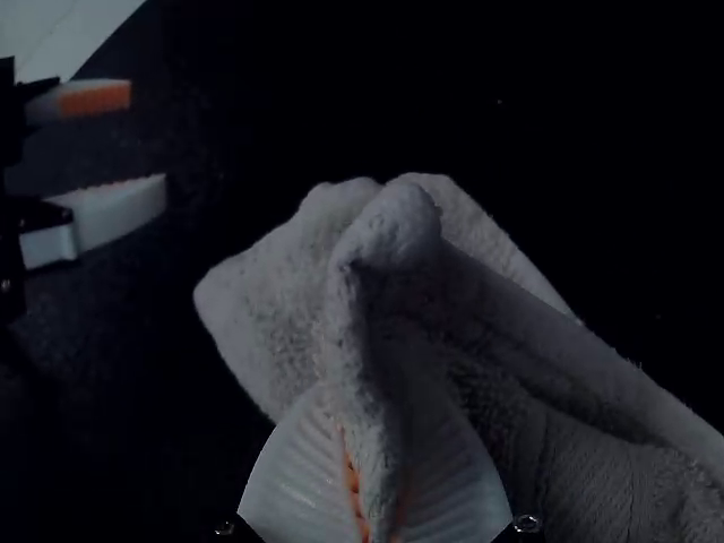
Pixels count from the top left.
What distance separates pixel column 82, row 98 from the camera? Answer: approx. 26.6 centimeters
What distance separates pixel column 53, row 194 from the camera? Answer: approx. 36.4 centimeters
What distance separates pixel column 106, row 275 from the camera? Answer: approx. 30.6 centimeters
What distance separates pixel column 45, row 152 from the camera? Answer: approx. 39.3 centimeters
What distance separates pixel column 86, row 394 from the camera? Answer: approx. 28.1 centimeters
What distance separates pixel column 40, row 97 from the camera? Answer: approx. 25.6 centimeters
